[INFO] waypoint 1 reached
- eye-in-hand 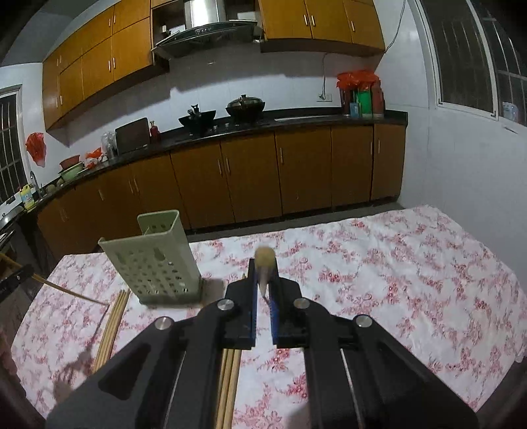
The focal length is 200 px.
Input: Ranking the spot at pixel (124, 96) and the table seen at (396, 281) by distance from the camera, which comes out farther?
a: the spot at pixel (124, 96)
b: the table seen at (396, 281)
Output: a: the spot at pixel (124, 96)
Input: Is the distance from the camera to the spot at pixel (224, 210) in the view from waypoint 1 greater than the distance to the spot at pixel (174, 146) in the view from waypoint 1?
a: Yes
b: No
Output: a: Yes
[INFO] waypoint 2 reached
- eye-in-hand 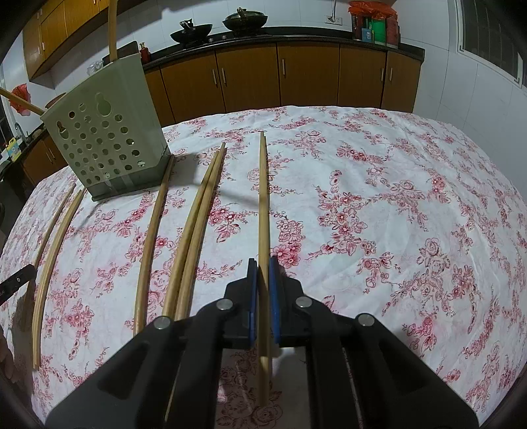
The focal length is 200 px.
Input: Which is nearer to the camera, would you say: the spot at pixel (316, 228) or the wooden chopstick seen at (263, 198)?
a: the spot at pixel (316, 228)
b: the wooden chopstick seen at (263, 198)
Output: a: the spot at pixel (316, 228)
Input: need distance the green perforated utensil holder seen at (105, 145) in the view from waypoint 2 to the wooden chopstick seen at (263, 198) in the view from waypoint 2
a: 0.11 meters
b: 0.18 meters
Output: b: 0.18 meters
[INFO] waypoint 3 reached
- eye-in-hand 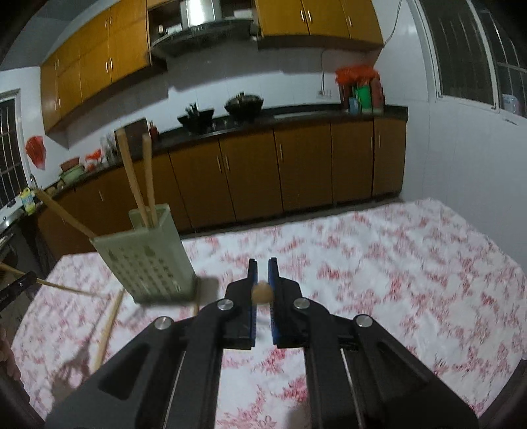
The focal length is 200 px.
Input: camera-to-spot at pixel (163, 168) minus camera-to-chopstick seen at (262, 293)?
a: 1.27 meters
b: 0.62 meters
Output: a: 1.27 meters
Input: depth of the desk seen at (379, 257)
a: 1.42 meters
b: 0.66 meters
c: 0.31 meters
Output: c: 0.31 meters
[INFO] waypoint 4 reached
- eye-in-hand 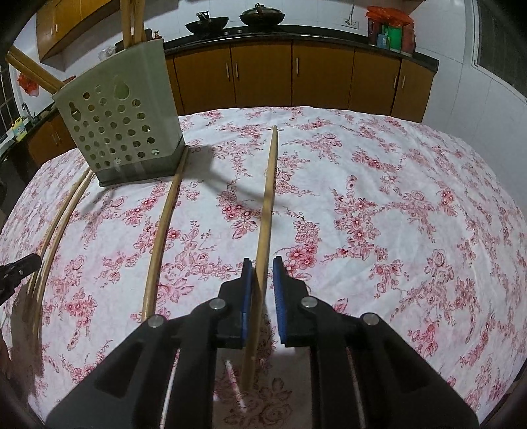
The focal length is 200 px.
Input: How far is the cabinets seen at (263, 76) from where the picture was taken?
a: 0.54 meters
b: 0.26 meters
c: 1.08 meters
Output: c: 1.08 meters
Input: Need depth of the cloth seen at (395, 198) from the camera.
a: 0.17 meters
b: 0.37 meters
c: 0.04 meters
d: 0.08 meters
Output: a: 0.17 meters
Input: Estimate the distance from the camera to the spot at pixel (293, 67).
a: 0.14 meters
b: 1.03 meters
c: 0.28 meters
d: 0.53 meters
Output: b: 1.03 meters
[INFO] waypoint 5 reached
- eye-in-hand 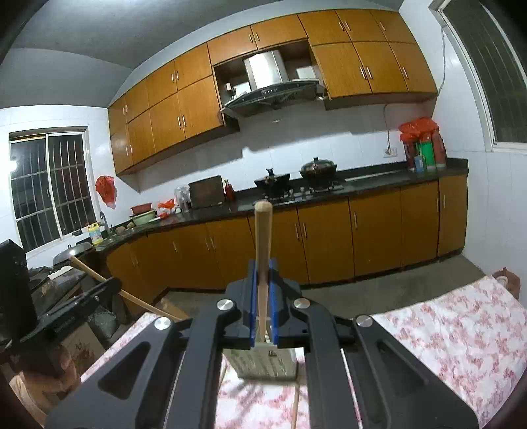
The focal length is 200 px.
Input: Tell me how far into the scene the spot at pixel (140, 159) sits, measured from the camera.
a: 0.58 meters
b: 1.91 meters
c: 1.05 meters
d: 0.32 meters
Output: b: 1.91 meters
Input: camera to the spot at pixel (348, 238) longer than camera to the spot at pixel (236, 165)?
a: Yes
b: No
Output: b: No
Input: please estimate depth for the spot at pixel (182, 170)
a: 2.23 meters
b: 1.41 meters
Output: a: 2.23 meters
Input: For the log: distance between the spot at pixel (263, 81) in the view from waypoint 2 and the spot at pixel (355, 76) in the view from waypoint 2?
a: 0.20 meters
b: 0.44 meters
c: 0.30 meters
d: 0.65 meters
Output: d: 0.65 meters
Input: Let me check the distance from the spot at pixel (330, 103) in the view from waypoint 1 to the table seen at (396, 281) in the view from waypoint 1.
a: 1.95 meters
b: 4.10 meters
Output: a: 1.95 meters
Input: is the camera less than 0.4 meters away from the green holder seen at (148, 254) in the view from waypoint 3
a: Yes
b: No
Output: a: Yes
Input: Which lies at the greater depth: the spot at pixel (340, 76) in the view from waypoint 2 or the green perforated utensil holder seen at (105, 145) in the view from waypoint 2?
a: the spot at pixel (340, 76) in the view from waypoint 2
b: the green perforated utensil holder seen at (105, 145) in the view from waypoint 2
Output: a: the spot at pixel (340, 76) in the view from waypoint 2
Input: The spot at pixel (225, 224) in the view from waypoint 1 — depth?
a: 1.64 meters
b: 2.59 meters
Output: a: 1.64 meters
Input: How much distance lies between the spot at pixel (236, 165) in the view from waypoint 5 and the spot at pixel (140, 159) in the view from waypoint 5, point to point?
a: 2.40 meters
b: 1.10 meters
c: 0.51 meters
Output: b: 1.10 meters
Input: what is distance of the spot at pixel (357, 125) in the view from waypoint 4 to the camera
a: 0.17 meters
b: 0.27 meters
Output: b: 0.27 meters
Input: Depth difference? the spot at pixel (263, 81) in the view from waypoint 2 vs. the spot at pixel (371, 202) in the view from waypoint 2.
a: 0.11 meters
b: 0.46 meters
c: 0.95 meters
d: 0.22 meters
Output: c: 0.95 meters
